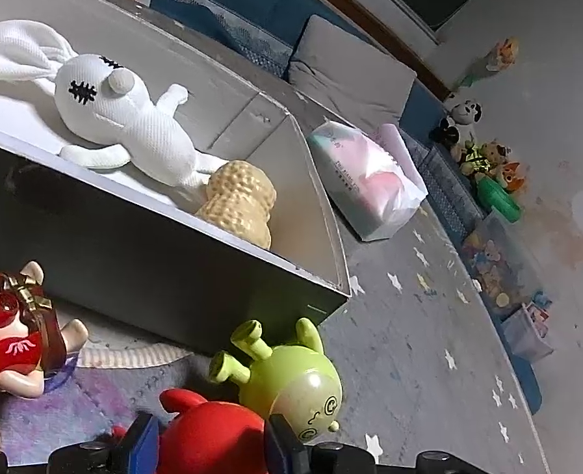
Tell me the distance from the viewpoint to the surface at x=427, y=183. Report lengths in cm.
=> 241.4 cm.
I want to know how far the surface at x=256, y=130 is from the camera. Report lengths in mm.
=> 359 mm.
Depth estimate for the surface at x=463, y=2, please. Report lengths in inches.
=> 111.5 in.
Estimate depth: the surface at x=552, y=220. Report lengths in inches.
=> 81.4 in.
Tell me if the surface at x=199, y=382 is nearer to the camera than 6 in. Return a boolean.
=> False
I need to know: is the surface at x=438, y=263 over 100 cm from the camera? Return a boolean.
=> False
